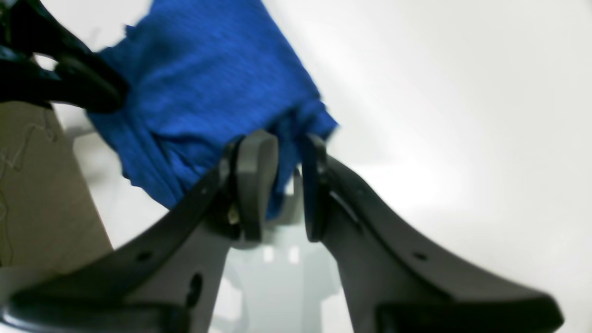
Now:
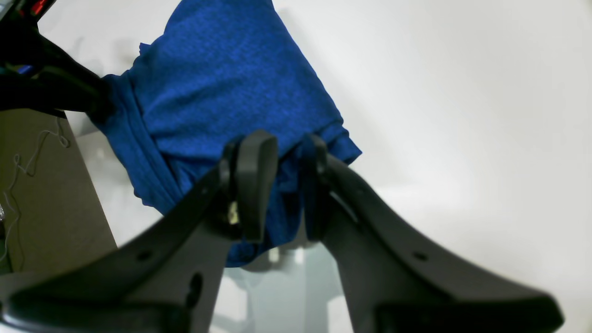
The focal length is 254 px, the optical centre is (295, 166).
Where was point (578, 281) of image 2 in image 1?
[540, 248]
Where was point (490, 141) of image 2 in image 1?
[461, 119]
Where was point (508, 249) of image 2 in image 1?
[476, 219]
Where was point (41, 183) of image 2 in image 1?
[28, 177]
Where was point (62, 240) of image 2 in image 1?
[51, 234]
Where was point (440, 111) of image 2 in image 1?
[416, 91]
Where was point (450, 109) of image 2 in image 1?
[425, 89]
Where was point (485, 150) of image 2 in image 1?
[457, 127]
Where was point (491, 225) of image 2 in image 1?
[462, 197]
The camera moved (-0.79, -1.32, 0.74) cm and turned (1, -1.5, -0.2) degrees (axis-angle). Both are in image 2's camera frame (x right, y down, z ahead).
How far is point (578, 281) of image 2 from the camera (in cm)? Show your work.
In image 1: (540, 248)
Lens distortion: too large to triangulate
Depth ≈ 14.7 cm
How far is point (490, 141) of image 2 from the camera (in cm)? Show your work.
In image 1: (461, 119)
Lens distortion: small
Without the rotation = (461, 119) rotated by (-1, 1.5, 0.2) degrees = (470, 123)
Shift in x = 470 − 490 = -20 px
Pixels from centre = 470 − 295 = 175 px
Depth = (focal length × move right − pixels from centre × move ahead) / shift = (254 × (-0.79) − 175 × 0.74) / (-20) = (-200.66 − 129.5) / (-20) = -330.16 / (-20) = 16.5 cm
